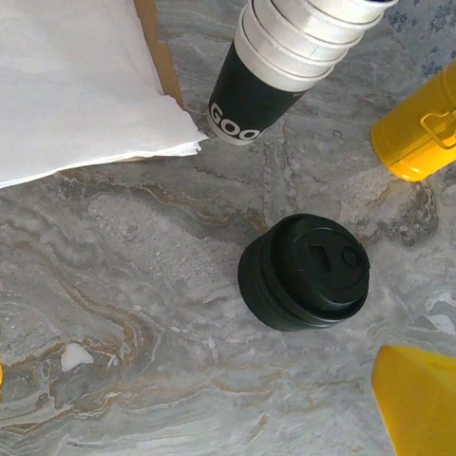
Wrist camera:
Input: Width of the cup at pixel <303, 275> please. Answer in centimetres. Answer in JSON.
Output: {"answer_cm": 10.0}
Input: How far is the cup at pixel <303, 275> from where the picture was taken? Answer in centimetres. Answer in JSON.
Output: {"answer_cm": 26.2}
